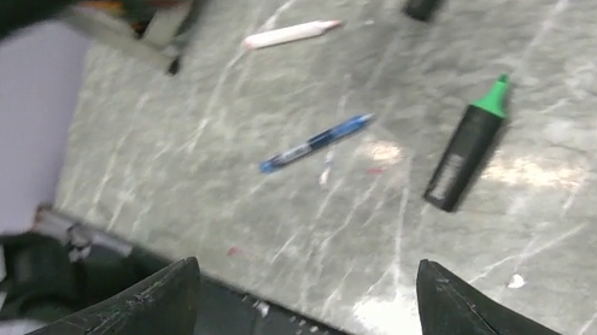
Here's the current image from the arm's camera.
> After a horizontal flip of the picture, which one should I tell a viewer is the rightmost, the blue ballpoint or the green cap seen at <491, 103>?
the blue ballpoint
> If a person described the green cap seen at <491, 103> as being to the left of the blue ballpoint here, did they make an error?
yes
